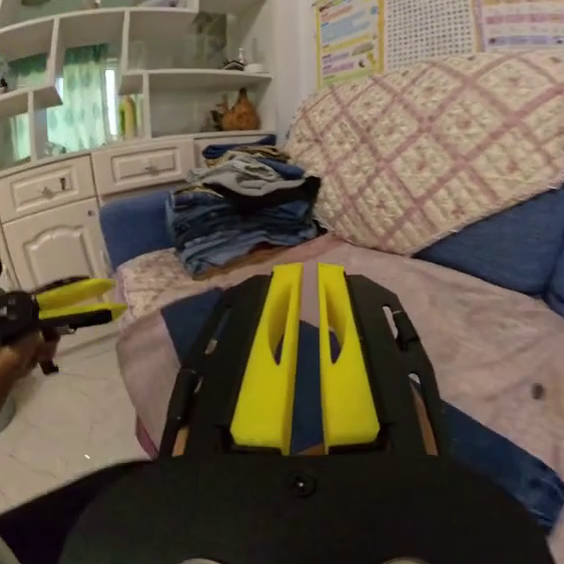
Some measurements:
- the point at (500, 196) depth estimate: 0.73 metres
- the point at (203, 101) depth: 2.97 metres
- the point at (272, 93) depth (from camera): 2.27 metres
- distance from camera to the point at (283, 256): 1.24 metres
- the point at (517, 146) depth (from camera): 0.66 metres
- range to the point at (232, 246): 1.31 metres
- the point at (83, 347) distance from lens: 2.10 metres
